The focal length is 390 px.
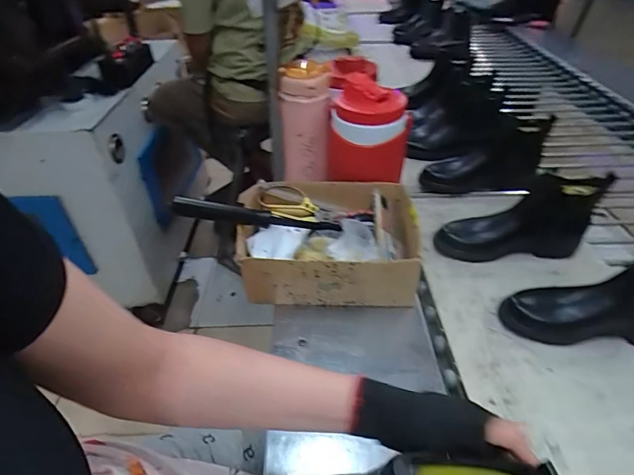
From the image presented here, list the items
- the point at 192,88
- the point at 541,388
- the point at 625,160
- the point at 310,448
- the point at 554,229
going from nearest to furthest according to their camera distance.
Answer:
the point at 310,448 → the point at 541,388 → the point at 554,229 → the point at 625,160 → the point at 192,88

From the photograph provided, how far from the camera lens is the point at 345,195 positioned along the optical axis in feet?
2.229

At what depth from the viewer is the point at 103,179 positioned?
110.5 cm

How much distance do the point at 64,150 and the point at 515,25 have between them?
5.919ft

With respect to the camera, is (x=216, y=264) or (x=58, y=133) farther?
(x=216, y=264)

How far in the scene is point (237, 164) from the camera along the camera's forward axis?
1397mm

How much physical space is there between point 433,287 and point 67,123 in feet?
3.405

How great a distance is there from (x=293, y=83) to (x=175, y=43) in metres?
1.293

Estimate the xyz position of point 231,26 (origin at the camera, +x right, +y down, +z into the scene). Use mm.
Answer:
(-232, -574, 1058)

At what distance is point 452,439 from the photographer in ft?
1.046

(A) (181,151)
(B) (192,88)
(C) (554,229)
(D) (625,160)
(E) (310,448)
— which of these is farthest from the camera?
(A) (181,151)

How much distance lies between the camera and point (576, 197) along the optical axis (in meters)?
0.627

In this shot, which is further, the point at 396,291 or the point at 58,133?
the point at 58,133

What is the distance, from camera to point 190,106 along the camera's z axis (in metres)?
1.256

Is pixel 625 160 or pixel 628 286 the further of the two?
pixel 625 160

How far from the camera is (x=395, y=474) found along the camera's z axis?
0.281 meters

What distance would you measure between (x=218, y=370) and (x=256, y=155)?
4.156 ft

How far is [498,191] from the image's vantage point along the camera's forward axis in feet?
2.854

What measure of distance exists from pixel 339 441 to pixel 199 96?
1051 mm

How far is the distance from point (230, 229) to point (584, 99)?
140.4cm

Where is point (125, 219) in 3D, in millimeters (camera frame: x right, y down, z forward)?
(-583, -56, 1189)

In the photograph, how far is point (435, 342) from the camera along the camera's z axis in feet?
1.970

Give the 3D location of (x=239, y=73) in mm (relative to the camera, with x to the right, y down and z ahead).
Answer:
(-219, -461, 1098)
